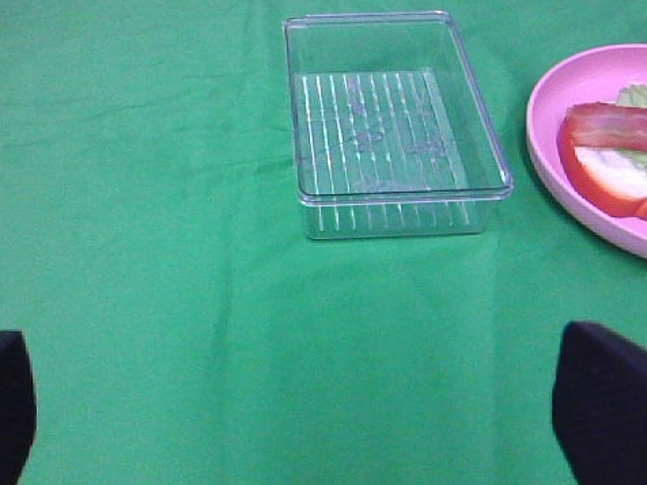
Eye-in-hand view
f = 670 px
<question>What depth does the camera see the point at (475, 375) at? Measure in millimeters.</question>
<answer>392 millimeters</answer>
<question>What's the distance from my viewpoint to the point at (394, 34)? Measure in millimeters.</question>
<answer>528 millimeters</answer>
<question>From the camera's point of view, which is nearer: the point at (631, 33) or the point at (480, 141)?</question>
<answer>The point at (480, 141)</answer>
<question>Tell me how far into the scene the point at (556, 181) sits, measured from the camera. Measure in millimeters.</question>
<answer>449 millimeters</answer>
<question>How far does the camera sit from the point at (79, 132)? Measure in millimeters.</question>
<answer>495 millimeters</answer>
